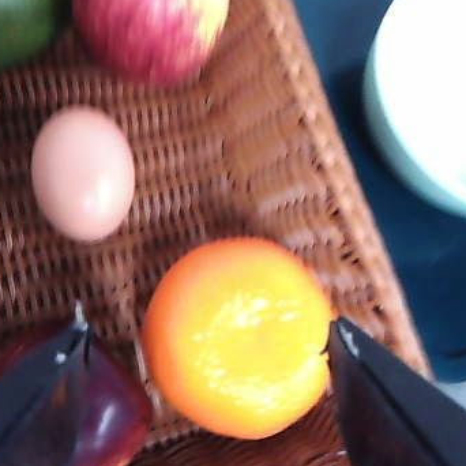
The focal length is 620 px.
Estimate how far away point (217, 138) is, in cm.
31.8
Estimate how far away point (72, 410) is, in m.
0.11
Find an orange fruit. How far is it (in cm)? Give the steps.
Position in the image: (240, 314)
Opposite edges: (230, 435), (243, 237)
Span in pixels = sqrt((243 - 230)**2 + (435 - 237)**2) = 198 px
True span ~ 7.6 cm
Depth = focal length * true span / span in pixels = 620 * 7.6 / 198 = 23.8 cm
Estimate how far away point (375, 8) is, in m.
0.38
